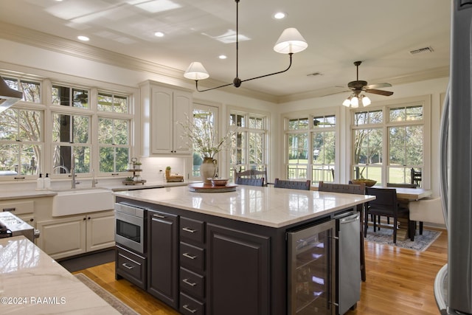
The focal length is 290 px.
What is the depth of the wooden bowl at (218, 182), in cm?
321.7
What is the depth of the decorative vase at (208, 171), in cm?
317.0
